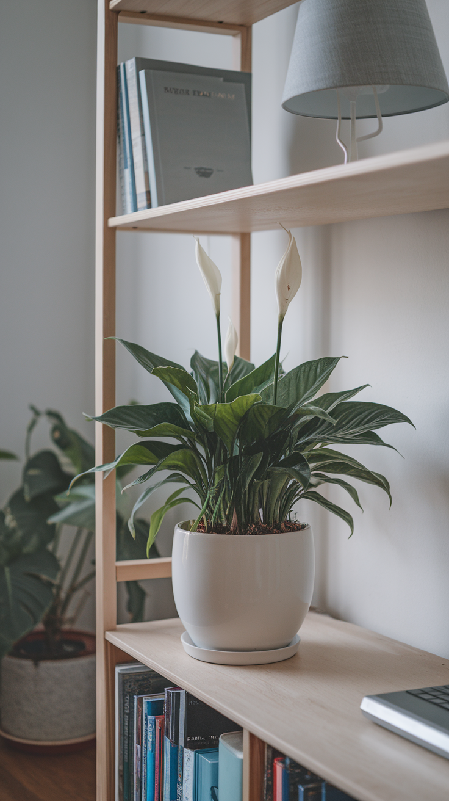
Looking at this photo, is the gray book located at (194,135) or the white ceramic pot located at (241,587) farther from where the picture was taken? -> the gray book
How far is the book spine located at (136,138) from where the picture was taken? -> around 5.3ft
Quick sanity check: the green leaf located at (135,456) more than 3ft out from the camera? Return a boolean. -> true
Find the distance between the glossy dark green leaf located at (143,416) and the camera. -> around 4.7ft
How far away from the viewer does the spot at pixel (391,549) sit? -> around 5.1ft
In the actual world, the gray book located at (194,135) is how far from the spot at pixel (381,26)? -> around 1.3ft
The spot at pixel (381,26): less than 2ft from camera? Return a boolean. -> false
